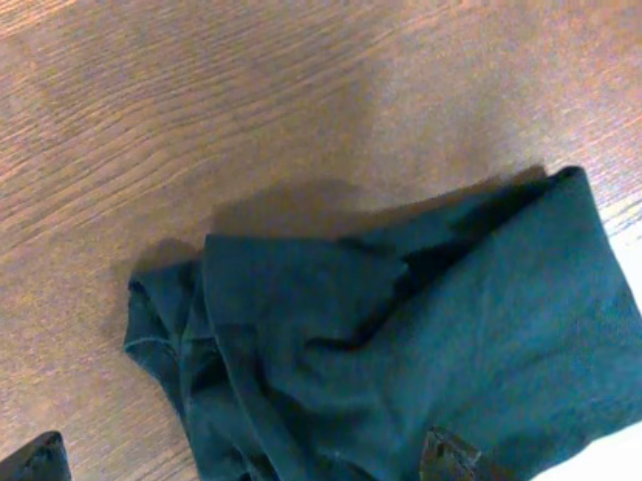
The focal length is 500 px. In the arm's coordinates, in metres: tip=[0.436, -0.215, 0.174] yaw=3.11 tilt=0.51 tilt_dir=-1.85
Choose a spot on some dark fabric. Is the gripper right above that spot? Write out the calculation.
Dark fabric: at (452, 322)
Spot straight below the gripper: (202, 356)
Offset right in the picture ~ 0.130 m
Offset up in the picture ~ 0.019 m
Picture right, in the arm's axes = (cos(yaw), sin(yaw)) = (cos(3.11), sin(3.11)) = (-1.000, 0.032)
Picture up, in the arm's axes = (-sin(yaw), cos(yaw)) = (-0.032, -1.000)
Move = offset right * picture right + offset up * picture up = 0.130 * (-1.000, 0.032) + 0.019 * (-0.032, -1.000) = (-0.131, -0.015) m
Goal = tip + move = (0.436, -0.215) + (-0.131, -0.015) = (0.305, -0.230) m
Distance to move = sqrt((-0.131)**2 + (-0.015)**2) = 0.132 m
Lined up (within 0.02 m)? 0.132 >= 0.02, so no
